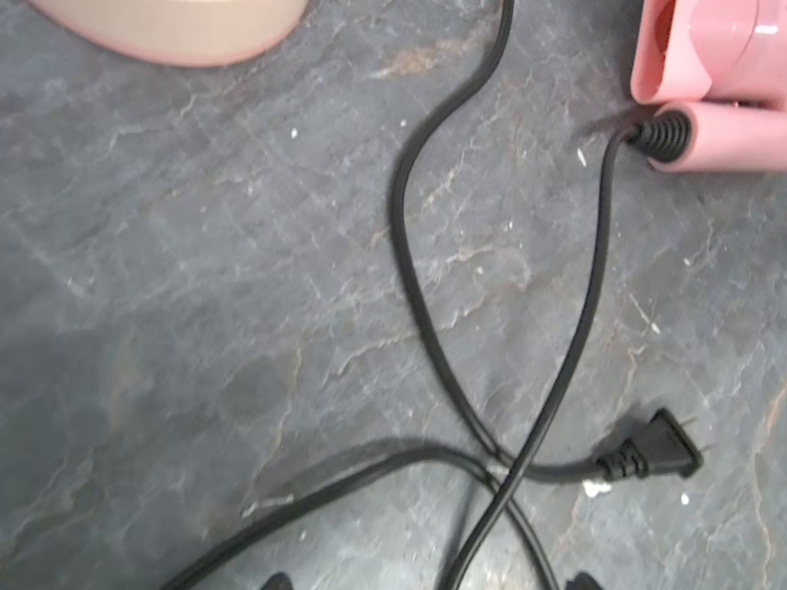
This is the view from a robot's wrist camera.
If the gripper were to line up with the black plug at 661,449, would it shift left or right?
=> It's right for the black plug at 661,449.
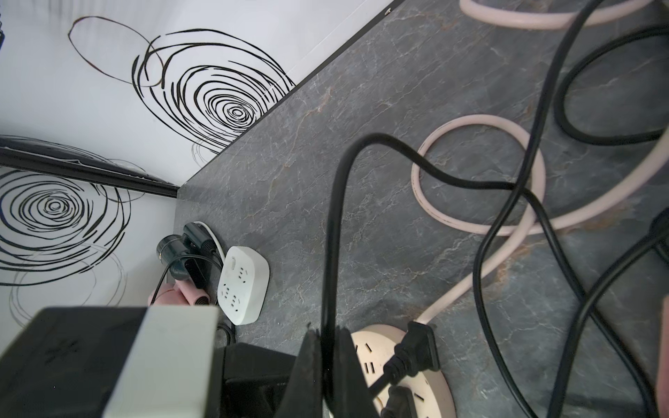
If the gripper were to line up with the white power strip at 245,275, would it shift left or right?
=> It's left for the white power strip at 245,275.
